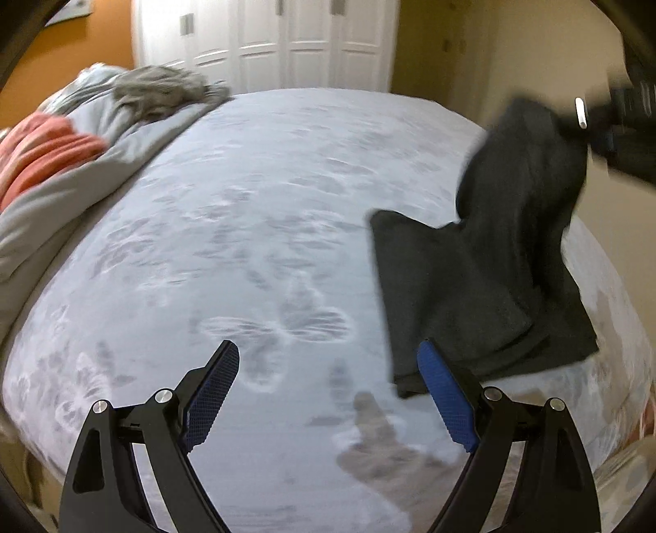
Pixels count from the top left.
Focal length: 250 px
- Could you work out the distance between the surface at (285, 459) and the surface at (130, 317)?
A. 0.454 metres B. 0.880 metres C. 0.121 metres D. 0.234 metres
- D. 0.234 metres
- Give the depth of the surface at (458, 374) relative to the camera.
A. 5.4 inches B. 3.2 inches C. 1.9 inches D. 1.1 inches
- B. 3.2 inches
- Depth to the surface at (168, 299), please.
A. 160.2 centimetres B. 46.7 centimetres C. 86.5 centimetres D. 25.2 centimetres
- D. 25.2 centimetres
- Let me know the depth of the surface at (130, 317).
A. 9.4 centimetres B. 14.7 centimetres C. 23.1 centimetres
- C. 23.1 centimetres
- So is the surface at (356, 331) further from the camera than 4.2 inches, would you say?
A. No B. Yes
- B. Yes
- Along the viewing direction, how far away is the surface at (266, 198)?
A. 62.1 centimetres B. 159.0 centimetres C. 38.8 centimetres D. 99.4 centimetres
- C. 38.8 centimetres
